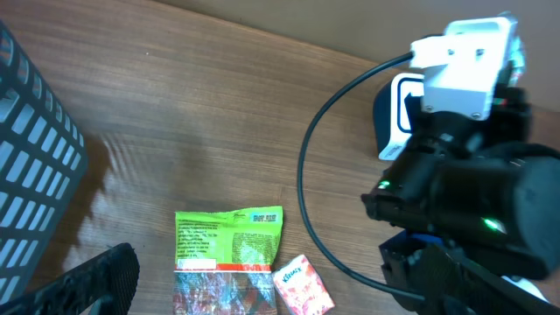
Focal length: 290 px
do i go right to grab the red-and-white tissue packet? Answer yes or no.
Yes.
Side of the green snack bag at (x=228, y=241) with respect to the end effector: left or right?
left
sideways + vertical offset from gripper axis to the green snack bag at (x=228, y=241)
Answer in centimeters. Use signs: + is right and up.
(-6.4, -18.2)
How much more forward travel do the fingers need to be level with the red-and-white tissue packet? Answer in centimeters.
17.8
